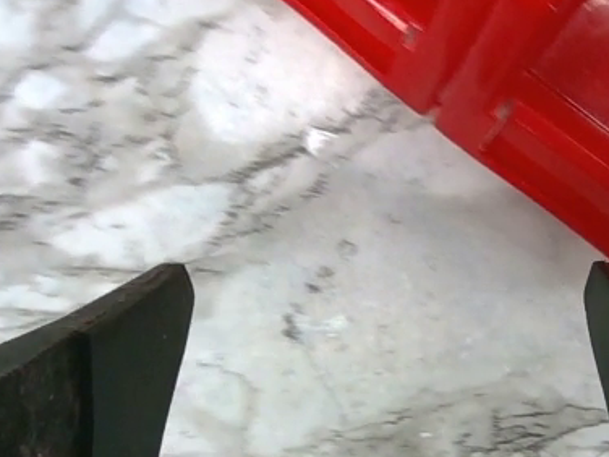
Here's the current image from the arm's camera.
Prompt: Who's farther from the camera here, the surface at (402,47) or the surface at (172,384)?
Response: The surface at (402,47).

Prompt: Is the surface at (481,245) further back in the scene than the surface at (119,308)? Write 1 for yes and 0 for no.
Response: 1

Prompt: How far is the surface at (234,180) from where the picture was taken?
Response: ~24.5 centimetres.

